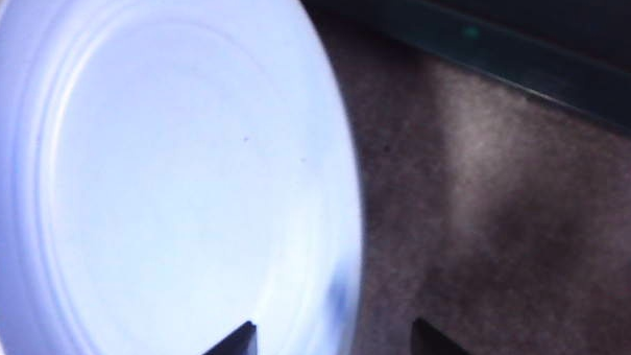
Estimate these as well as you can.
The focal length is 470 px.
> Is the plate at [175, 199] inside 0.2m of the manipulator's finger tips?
Yes
